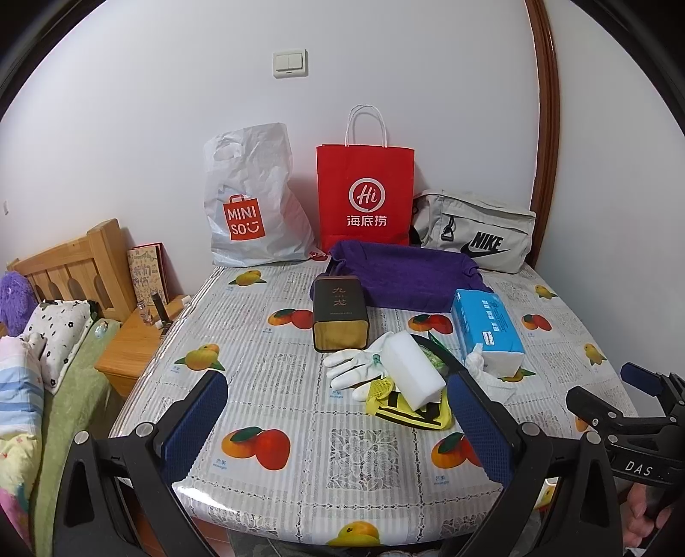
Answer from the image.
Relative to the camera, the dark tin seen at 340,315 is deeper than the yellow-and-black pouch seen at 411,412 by 9.7 cm.
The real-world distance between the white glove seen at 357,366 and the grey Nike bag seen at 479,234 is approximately 46.8 cm.
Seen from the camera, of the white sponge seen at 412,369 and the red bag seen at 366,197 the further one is the red bag.
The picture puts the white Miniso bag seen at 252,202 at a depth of 49.7 cm.
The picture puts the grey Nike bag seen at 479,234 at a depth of 57.5 cm.
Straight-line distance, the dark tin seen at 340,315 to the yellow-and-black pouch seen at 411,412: 16.5 cm.
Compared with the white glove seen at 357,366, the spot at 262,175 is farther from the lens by 13.0 cm.
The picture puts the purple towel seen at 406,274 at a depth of 57.9 cm.
